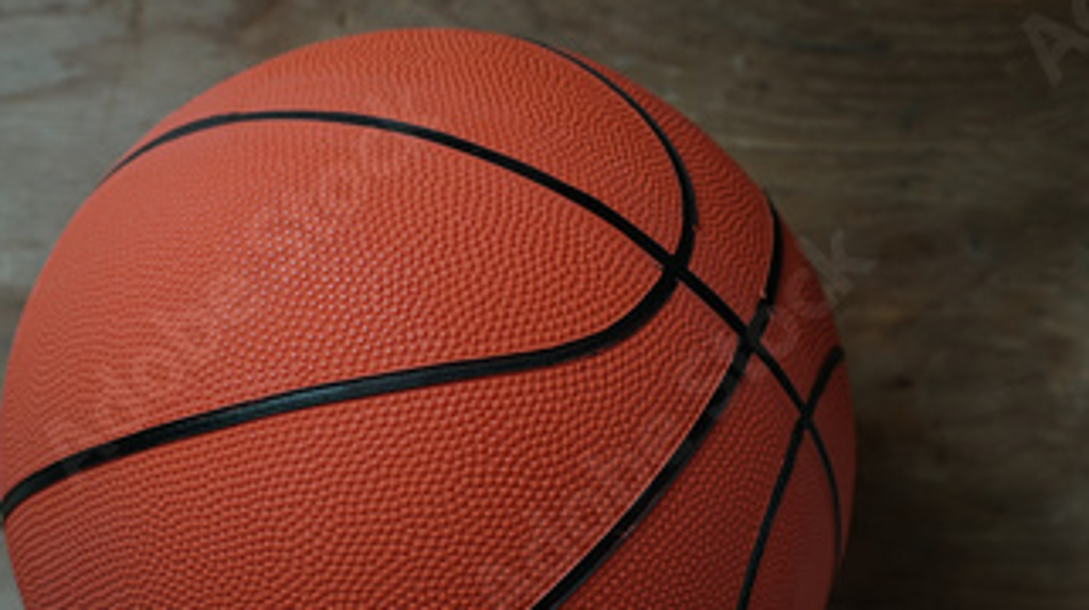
| less depth (the point at (5,238) vs the orange basketball at (429,452)) | orange basketball at (429,452) |
| the point at (76,391) distance from lens (centimeters) | 56 |
| the point at (201,306) depth estimate (centimeters) | 54 |
| the point at (235,543) depth (centimeters) | 54 |
| the orange basketball at (429,452) → the point at (5,238) length (centimeters) | 30 |
| range the point at (76,391) to the point at (235,543) (centimeters) | 7 |
